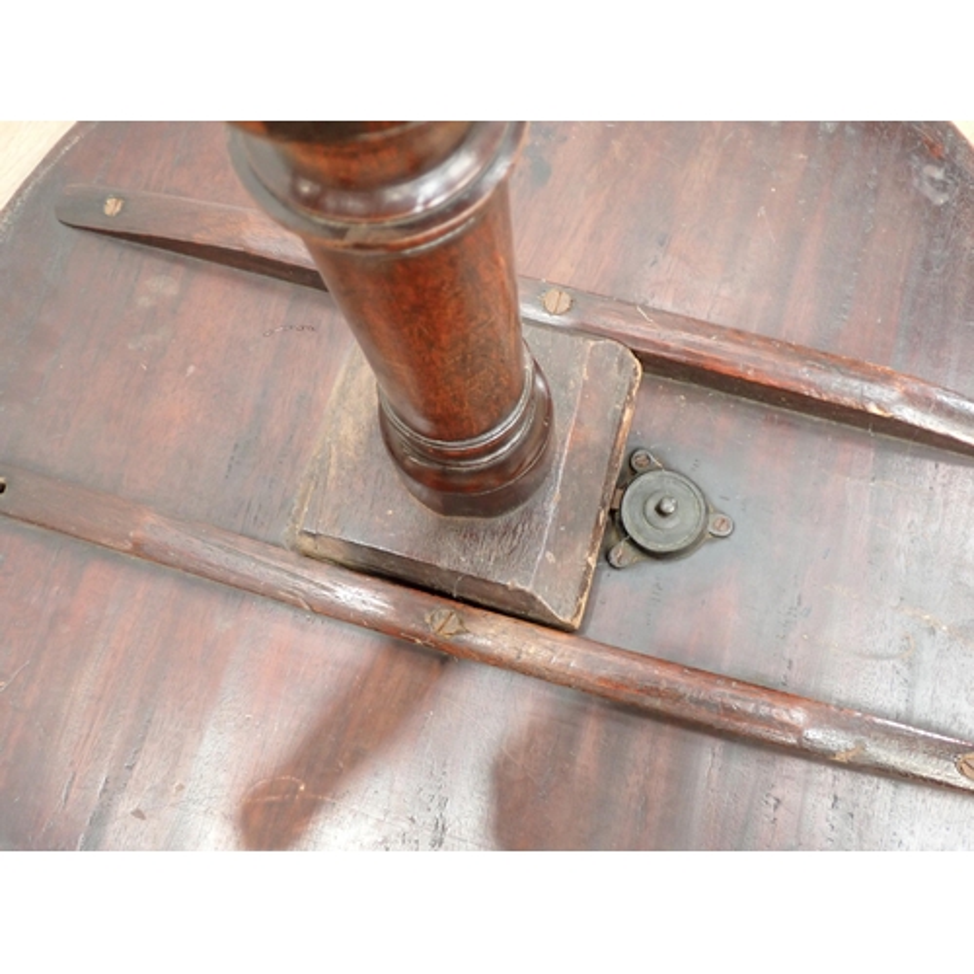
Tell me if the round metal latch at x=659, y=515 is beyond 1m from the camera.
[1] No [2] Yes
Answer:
[1] No
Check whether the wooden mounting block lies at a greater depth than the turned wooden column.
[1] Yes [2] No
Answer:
[1] Yes
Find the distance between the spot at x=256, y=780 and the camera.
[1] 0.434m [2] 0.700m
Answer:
[2] 0.700m
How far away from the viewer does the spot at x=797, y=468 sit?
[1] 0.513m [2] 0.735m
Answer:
[2] 0.735m
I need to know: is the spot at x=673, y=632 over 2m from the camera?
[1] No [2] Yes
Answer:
[1] No
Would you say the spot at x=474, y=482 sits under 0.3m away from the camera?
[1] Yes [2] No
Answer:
[2] No
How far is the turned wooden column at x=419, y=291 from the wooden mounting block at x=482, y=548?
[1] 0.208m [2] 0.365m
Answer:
[1] 0.208m
